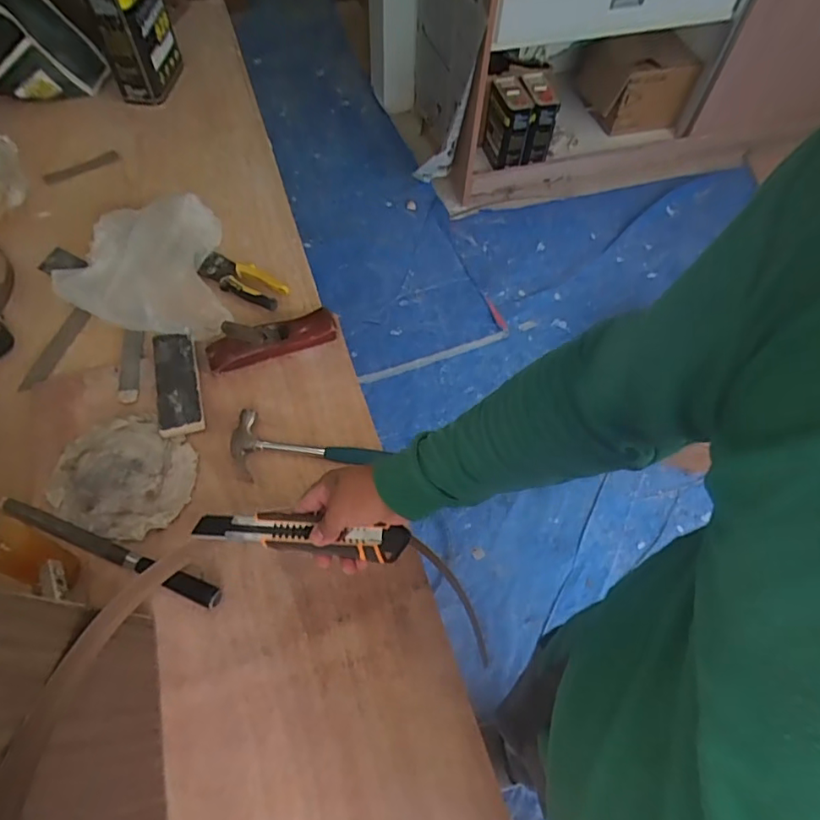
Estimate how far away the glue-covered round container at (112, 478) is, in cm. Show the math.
Edges: (50, 479), (197, 478)
Actual size parallel to the image plane ≈ 19.6 cm
Size in pixels = sqrt((197 - 50)^2 + (479 - 478)^2) = 147 px
Focal length ≈ 560 px
Depth = focal length * actual size / size in pixels = 560 * 19.6 / 147 = 74.7 cm
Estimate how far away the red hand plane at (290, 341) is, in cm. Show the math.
Edges: (207, 359), (336, 321)
Actual size parallel to the image plane ≈ 20.6 cm
Size in pixels = sqrt((336 - 207)^2 + (359 - 321)^2) = 134 px
Depth = focal length * actual size / size in pixels = 560 * 20.6 / 134 = 86.1 cm
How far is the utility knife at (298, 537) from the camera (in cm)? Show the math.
Edges: (198, 520), (407, 546)
Actual size parallel to the image plane ≈ 22.2 cm
Size in pixels = sqrt((407 - 198)^2 + (546 - 520)^2) = 211 px
Depth = focal length * actual size / size in pixels = 560 * 22.2 / 211 = 58.9 cm
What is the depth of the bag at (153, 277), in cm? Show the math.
Edges: (52, 288), (212, 288)
Actual size parallel to the image plane ≈ 25.7 cm
Size in pixels = 212 - 52 = 160 px
Depth = focal length * actual size / size in pixels = 560 * 25.7 / 160 = 90.0 cm
